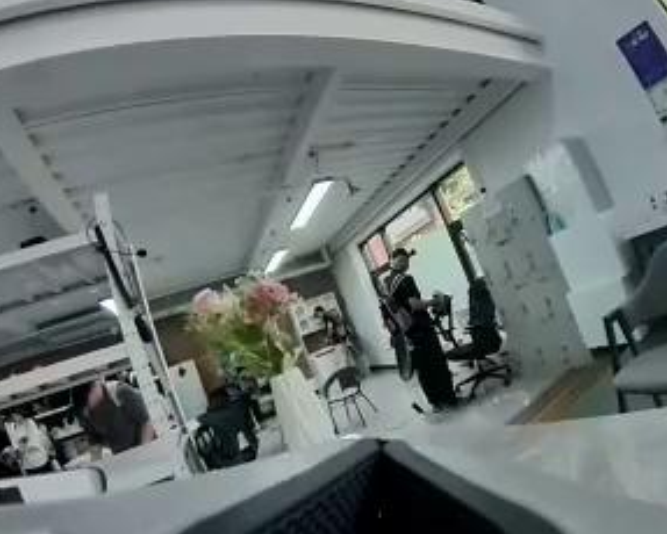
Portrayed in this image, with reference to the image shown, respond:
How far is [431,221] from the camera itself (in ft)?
15.253

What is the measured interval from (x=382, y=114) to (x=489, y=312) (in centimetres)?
236.4

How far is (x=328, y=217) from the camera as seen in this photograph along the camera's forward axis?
519.1 centimetres

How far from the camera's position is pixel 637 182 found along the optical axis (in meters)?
2.069

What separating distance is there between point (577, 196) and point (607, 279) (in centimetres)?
70.3

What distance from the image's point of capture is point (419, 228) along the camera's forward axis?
4.845 metres

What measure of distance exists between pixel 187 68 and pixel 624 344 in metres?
3.369

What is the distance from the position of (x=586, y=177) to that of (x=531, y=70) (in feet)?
3.410

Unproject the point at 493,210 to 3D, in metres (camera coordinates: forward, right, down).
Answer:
(2.993, 1.469, -0.537)

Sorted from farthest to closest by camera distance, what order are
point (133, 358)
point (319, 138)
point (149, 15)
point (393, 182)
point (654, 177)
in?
point (393, 182) → point (319, 138) → point (654, 177) → point (149, 15) → point (133, 358)

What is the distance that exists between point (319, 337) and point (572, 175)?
4132 mm

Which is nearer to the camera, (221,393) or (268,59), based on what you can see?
(268,59)

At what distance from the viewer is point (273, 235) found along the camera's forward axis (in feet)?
15.464

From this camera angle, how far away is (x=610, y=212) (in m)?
2.152

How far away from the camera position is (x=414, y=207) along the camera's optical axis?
4.845 meters

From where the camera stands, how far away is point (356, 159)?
3.850 metres

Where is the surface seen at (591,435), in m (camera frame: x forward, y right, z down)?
(0.334, 0.311, 0.210)

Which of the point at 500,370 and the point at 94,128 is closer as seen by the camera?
the point at 94,128

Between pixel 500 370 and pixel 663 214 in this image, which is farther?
pixel 500 370

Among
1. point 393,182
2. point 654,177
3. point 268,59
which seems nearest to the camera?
point 268,59

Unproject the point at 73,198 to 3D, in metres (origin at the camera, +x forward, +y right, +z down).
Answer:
(2.570, -2.129, -0.553)

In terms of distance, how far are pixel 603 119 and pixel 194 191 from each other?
3.661 metres

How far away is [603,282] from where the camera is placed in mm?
2135
